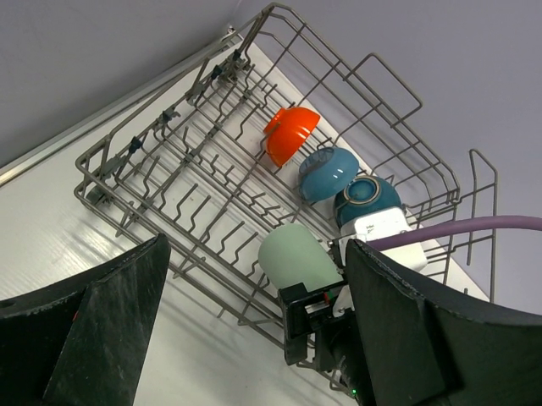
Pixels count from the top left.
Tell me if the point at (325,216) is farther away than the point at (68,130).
yes
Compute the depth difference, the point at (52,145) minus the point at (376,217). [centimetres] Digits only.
23.7
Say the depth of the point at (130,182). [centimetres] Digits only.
46.0
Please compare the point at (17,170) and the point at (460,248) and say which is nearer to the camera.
point at (17,170)
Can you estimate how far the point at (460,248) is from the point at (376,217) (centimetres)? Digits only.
67.6
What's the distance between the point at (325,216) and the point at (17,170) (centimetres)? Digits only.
47.9
